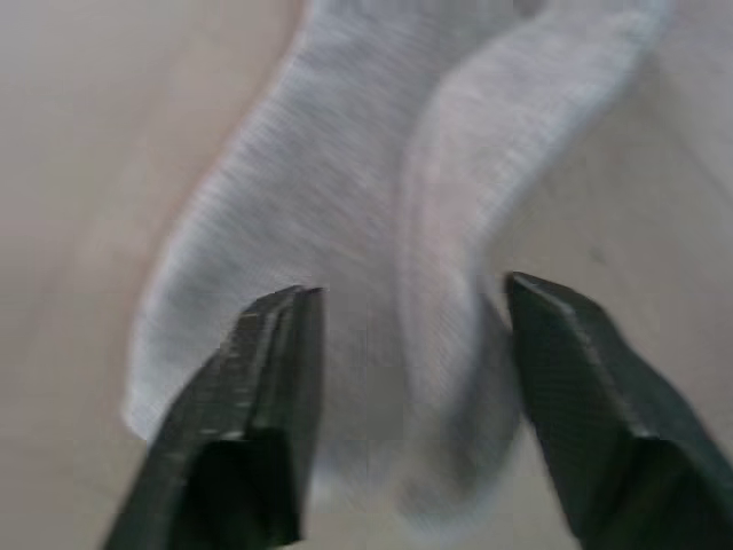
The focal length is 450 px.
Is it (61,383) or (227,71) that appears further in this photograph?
(227,71)

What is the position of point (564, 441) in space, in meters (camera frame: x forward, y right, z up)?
(0.071, 0.031, -0.027)

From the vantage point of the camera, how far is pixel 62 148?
103 millimetres

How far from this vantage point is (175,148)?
11.3 centimetres

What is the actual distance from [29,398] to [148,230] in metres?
0.04

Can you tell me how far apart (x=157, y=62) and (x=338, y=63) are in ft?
0.17

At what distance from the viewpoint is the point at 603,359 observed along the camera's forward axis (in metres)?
0.07

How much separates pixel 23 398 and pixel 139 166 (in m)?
0.06

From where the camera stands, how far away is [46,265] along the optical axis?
0.318 ft

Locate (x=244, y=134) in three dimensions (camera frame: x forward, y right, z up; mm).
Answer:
(120, -33, 37)

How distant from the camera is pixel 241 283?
0.343ft

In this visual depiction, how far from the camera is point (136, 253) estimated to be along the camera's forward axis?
0.341ft

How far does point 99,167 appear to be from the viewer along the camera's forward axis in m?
0.10

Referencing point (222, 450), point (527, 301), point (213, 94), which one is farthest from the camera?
point (213, 94)

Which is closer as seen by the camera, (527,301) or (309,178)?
(527,301)

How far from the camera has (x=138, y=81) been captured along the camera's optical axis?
0.11 metres

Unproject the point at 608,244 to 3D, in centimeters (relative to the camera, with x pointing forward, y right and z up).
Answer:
(18.9, 10.1, 1.2)

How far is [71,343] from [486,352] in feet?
0.29

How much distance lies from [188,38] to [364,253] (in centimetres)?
7.7

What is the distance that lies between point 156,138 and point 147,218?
0.070 ft

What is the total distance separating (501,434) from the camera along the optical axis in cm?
8.8

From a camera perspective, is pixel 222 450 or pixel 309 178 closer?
pixel 222 450

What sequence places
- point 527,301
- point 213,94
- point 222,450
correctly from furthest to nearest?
point 213,94, point 527,301, point 222,450
